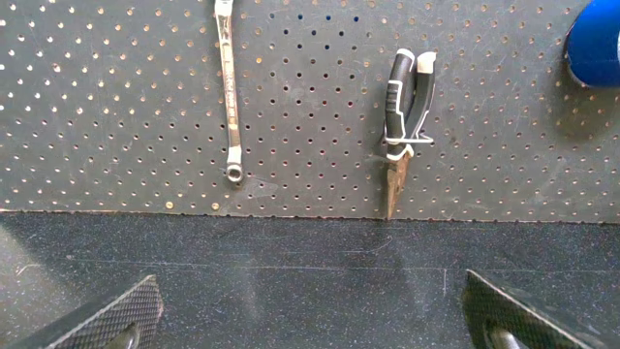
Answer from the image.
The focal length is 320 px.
Prompt: I need the offset from my fingertips to the blue tape roll @ (593, 45) along my own left/right, up/down and forward/back axes.
(A) right 24 cm, up 5 cm, forward 25 cm (B) right 24 cm, down 5 cm, forward 25 cm (C) left 24 cm, down 5 cm, forward 25 cm (D) left 24 cm, up 5 cm, forward 25 cm
Response: (A) right 24 cm, up 5 cm, forward 25 cm

Prompt: For this frame, decide whether the end effector is aligned with the wrench @ (233, 141) to within 5 cm.
(A) Yes (B) No
Response: (B) No

Prompt: Determine whether the pegboard @ (112, 119) is positioned to the right of the gripper in the frame.
(A) No (B) Yes
Response: (A) No

Prompt: Tell me the along-axis distance from the gripper's tips to the pegboard @ (112, 119).
(A) 23 cm (B) 41 cm
Response: (A) 23 cm

Prompt: Along the approach direction, how far is the wrench @ (233, 141) past the fingertips?
(A) 33 cm (B) 11 cm (C) 16 cm (D) 23 cm
Response: (D) 23 cm

